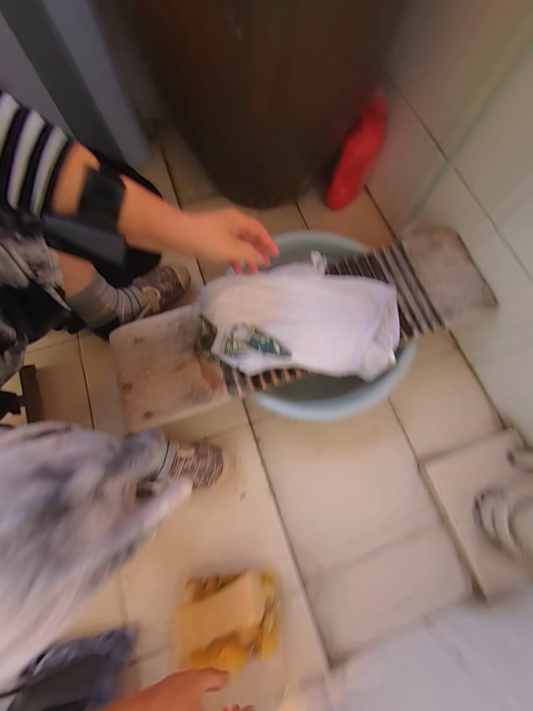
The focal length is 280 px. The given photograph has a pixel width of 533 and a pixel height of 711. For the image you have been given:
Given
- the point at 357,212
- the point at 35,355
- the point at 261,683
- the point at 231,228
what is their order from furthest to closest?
the point at 357,212 → the point at 35,355 → the point at 261,683 → the point at 231,228

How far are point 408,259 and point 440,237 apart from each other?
0.271 feet

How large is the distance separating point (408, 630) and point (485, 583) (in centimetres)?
15.8

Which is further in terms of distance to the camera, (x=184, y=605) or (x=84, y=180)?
(x=184, y=605)

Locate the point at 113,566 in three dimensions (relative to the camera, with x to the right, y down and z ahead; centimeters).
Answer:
(-9.9, 13.7, 17.9)

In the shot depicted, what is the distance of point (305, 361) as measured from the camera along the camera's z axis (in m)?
0.44

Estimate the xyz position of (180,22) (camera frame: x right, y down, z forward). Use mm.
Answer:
(-128, -496, 413)

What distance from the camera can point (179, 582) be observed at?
1.511ft

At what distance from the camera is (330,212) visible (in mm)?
748

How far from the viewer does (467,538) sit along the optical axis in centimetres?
52.7

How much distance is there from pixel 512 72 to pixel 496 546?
0.72 metres

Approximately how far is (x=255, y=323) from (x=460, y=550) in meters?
0.57

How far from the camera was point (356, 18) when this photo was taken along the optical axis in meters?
0.39

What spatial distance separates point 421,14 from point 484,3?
8.7cm

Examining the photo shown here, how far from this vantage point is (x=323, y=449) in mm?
555

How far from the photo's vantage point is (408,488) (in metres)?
0.54

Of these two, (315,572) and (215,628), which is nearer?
(215,628)

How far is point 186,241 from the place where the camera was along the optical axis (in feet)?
1.05

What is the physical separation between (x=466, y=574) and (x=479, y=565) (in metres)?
0.03

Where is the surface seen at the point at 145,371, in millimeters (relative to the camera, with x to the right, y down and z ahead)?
(-202, 26, 462)

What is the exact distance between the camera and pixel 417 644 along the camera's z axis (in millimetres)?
456

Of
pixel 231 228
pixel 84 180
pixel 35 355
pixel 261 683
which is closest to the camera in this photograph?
pixel 84 180

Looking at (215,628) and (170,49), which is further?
(170,49)
